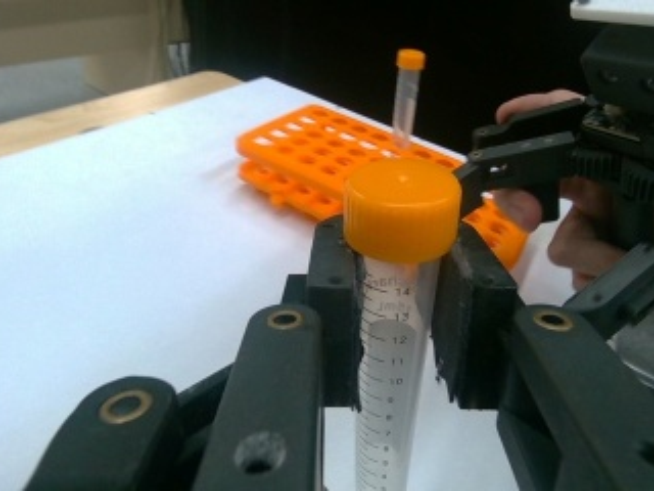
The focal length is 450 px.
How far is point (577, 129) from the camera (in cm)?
21.6
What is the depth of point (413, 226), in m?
0.09
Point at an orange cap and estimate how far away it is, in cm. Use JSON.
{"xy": [401, 195], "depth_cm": 8.9}
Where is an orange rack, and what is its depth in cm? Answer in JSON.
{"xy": [305, 148], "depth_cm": 37.8}
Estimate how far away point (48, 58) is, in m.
1.43
